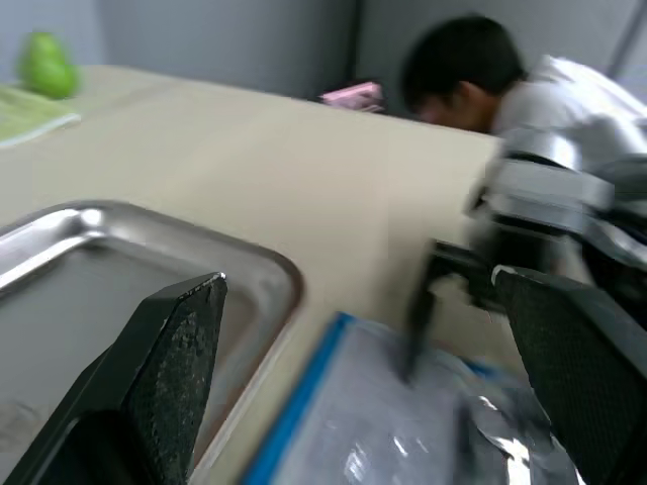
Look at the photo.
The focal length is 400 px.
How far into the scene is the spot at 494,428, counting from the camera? 7.9 inches.
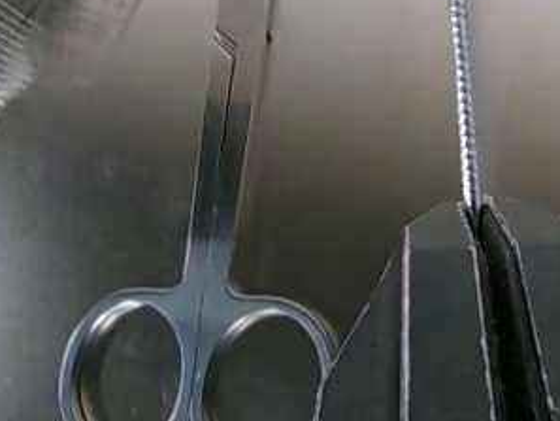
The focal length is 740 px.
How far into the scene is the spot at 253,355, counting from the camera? 4.4 inches.
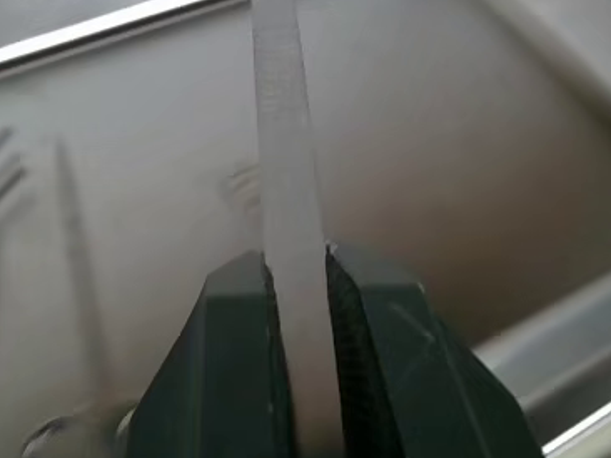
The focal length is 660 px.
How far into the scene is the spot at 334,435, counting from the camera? 3.1 inches.
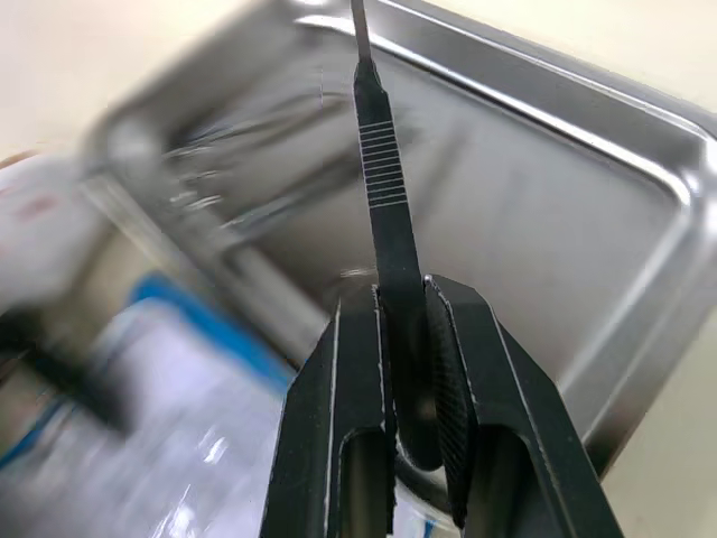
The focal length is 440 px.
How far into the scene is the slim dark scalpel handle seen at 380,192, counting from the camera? 4.0 inches.
